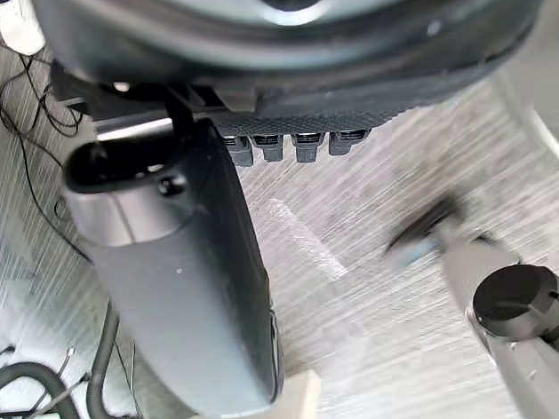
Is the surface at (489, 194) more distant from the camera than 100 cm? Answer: No
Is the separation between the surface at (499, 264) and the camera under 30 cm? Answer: No
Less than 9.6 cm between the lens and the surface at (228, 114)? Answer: Yes
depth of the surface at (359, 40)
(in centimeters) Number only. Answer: 4.4
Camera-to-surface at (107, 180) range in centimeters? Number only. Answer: 4.5
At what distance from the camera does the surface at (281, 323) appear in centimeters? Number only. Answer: 87.8
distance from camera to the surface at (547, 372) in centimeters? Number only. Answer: 21.6
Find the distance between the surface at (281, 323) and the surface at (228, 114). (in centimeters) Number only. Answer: 89.7
